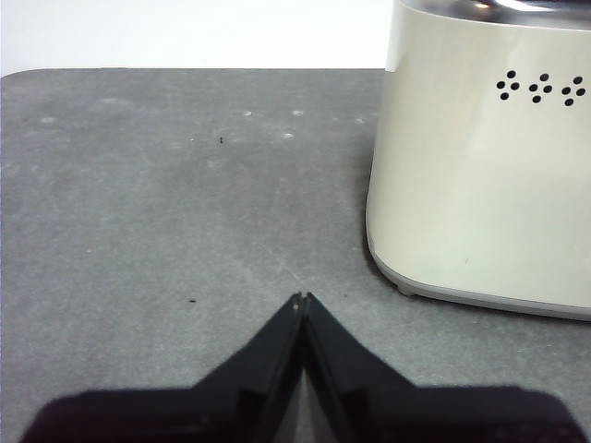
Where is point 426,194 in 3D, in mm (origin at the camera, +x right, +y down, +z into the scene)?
(66, -15, 223)

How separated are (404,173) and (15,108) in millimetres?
532

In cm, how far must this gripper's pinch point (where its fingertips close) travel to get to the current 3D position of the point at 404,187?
13.1

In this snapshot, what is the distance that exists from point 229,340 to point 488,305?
15.8 cm

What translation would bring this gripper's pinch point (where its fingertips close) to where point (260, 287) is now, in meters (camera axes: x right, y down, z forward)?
(-0.029, 0.014, 0.157)

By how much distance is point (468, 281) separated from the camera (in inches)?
9.63

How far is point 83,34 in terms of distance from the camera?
65.0 cm

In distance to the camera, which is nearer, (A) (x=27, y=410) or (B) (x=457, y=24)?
(B) (x=457, y=24)

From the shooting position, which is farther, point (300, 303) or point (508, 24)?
point (508, 24)

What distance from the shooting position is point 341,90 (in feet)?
1.988

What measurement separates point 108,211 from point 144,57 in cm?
42.5

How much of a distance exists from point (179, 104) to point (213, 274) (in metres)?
0.339

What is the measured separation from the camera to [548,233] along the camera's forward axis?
21.7 centimetres

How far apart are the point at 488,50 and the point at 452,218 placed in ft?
0.278

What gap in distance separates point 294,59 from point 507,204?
0.561 metres

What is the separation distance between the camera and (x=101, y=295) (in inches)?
10.73

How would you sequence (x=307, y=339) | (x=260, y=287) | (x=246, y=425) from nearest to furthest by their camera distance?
(x=246, y=425) < (x=307, y=339) < (x=260, y=287)

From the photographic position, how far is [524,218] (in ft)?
0.703

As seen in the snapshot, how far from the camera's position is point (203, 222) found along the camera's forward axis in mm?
340

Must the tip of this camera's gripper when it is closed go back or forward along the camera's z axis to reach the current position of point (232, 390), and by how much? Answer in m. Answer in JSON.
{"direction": "back", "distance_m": 0.066}

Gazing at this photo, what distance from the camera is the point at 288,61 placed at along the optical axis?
0.696 metres

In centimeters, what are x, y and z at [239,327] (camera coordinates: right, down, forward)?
(-3.8, 6.4, 25.4)

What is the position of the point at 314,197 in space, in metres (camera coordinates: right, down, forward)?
(0.011, -0.023, 0.374)

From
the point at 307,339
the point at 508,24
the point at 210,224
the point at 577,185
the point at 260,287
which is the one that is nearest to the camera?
the point at 307,339

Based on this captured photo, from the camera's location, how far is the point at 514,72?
0.577 feet

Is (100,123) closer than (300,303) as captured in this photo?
No

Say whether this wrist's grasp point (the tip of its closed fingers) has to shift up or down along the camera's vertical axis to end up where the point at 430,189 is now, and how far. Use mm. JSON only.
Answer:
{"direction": "up", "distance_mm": 47}
